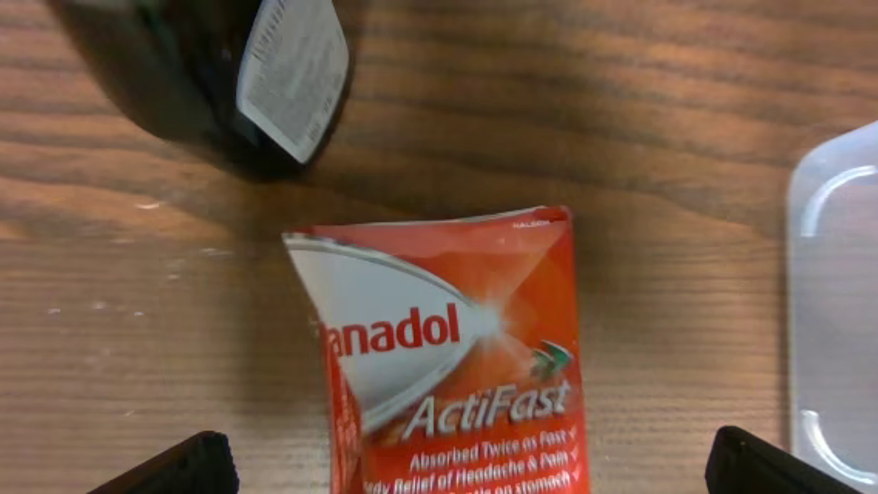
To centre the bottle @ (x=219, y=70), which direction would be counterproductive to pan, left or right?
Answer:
Right
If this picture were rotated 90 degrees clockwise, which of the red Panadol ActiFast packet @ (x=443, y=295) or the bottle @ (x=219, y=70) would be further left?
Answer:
The red Panadol ActiFast packet
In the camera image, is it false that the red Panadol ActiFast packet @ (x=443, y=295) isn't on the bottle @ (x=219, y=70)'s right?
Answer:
Yes
